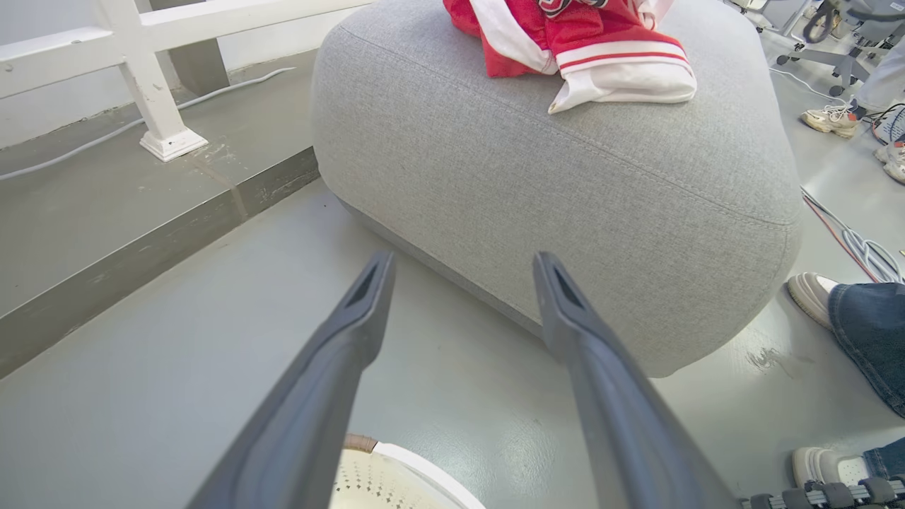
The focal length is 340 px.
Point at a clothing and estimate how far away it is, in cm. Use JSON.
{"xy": [592, 39], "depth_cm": 28.0}
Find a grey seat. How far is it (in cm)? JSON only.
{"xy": [639, 188], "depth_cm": 29.2}
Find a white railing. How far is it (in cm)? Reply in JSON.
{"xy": [83, 55], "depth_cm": 39.2}
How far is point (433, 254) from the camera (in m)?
0.453
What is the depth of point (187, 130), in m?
0.554
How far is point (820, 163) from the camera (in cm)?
118.5
